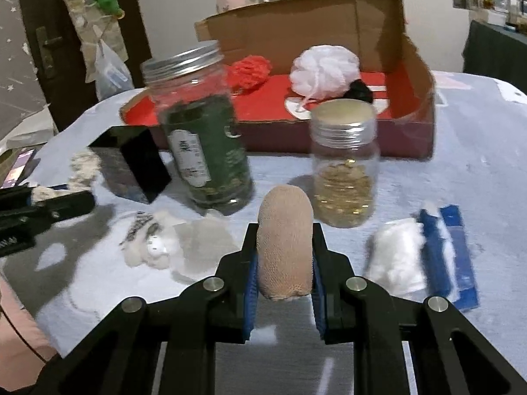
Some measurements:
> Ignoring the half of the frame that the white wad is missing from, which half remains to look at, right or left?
Right
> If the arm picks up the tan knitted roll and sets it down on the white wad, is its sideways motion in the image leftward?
No
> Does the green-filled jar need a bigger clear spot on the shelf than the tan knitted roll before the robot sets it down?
Yes
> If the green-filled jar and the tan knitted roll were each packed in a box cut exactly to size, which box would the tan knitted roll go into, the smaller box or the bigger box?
The smaller box
